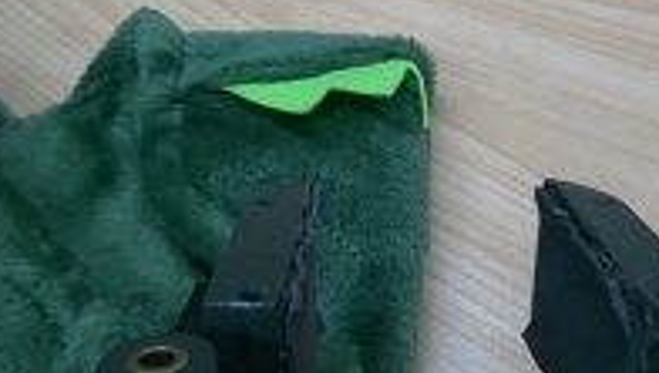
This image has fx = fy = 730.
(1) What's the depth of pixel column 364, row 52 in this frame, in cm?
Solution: 16.5
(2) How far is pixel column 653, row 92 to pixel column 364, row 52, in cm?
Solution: 6.8
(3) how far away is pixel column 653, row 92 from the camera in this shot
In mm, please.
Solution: 167
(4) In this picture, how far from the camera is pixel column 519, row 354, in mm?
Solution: 140
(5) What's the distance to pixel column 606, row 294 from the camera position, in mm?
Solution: 76
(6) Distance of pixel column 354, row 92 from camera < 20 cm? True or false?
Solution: true
